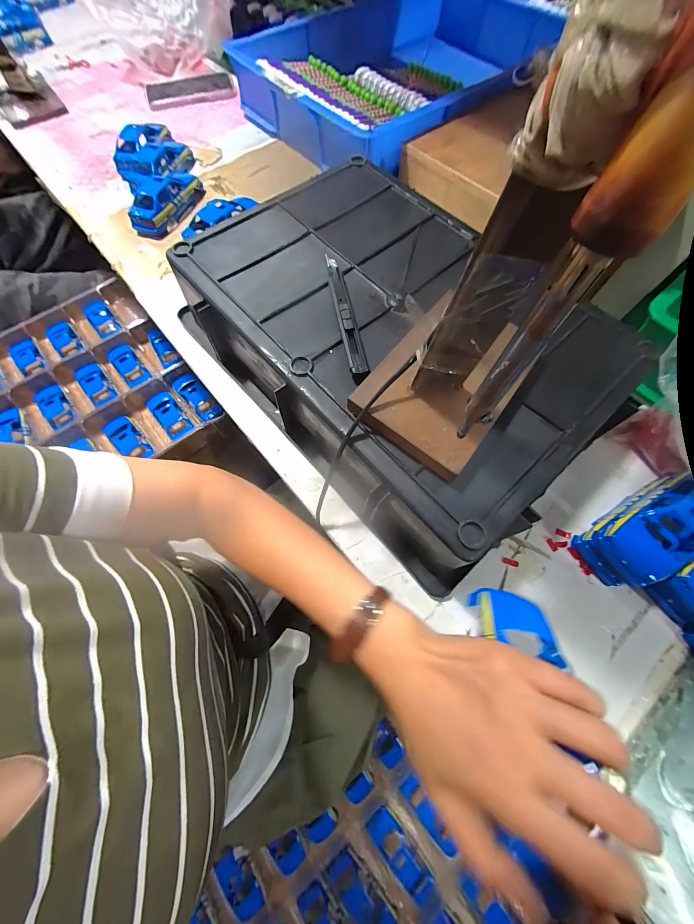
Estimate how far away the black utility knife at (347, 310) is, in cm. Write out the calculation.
Edge pixels: (326, 253), (361, 381)
Actual span across the view ≈ 12.4 cm
Span in pixels = √((361 - 326)² + (381 - 253)²) = 133 px
Focal length ≈ 310 px
Distance from the camera = focal length × actual span / span in pixels = 310 × 12.4 / 133 = 28.9 cm
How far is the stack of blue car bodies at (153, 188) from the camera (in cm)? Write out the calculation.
Edge pixels: (129, 124), (161, 239)
Actual span across the view ≈ 19.0 cm
Span in pixels = √((161 - 129)² + (239 - 124)²) = 119 px
Distance from the camera = focal length × actual span / span in pixels = 310 × 19.0 / 119 = 49.5 cm
